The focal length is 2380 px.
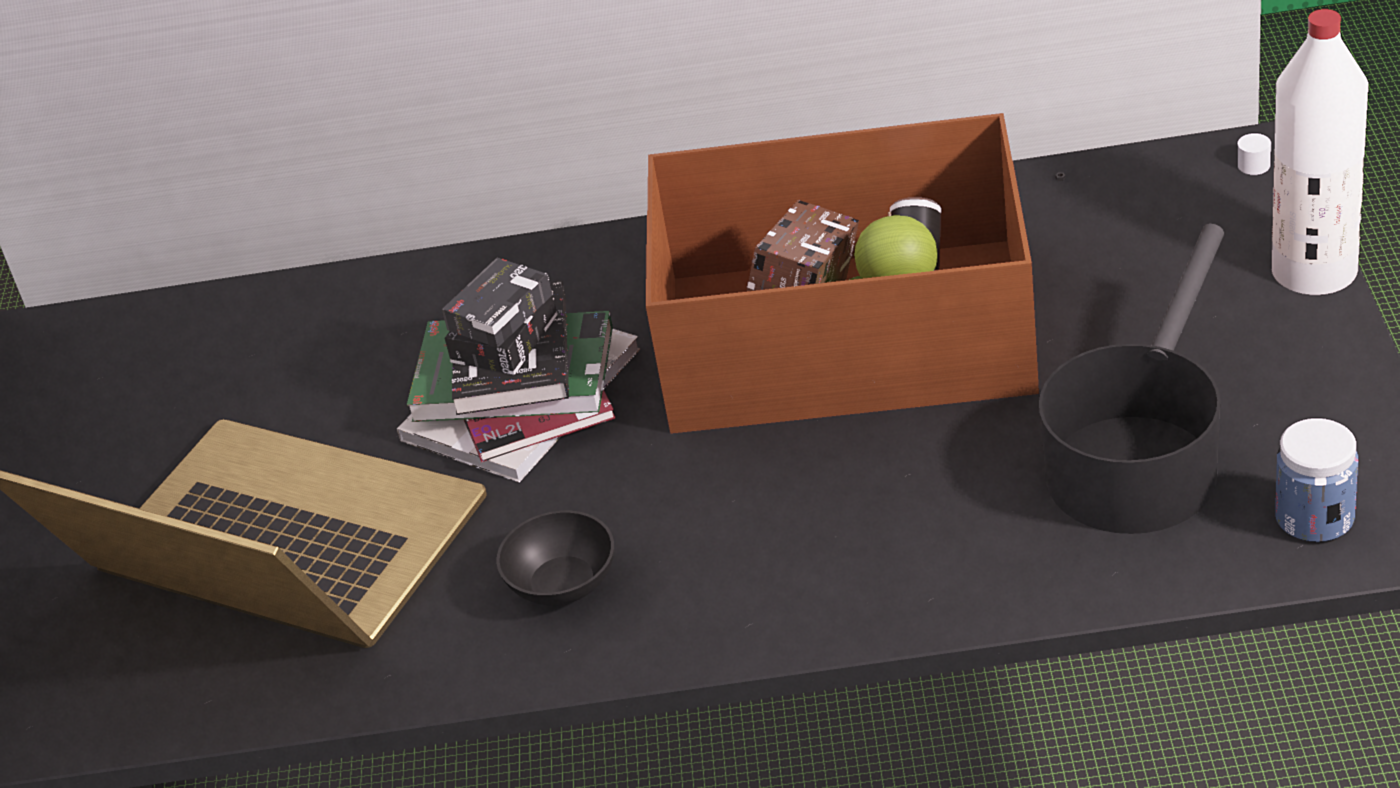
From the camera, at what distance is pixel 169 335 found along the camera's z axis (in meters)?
2.71

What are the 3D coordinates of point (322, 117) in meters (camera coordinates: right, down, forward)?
(-0.455, -0.334, 2.873)

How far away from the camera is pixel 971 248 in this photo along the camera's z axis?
8.599 ft

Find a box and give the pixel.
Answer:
[497,302]

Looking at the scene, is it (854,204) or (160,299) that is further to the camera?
(160,299)

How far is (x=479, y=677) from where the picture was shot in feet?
7.34

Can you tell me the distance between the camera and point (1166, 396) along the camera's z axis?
234.6cm

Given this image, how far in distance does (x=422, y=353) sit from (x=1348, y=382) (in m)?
0.95

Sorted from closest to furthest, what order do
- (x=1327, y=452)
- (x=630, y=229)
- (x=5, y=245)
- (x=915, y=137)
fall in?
(x=1327, y=452), (x=915, y=137), (x=630, y=229), (x=5, y=245)

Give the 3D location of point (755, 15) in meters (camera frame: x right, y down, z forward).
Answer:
(0.066, -0.448, 2.820)

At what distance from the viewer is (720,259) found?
263.5cm

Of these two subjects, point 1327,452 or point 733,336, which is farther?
point 733,336

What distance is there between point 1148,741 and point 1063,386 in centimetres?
86.1

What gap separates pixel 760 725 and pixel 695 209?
33.26 inches

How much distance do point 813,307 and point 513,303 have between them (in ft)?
1.02

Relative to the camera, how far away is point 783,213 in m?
2.60

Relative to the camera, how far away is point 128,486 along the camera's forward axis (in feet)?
8.25

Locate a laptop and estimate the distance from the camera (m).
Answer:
(284, 503), 2.443 m

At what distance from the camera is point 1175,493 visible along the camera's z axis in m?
2.23
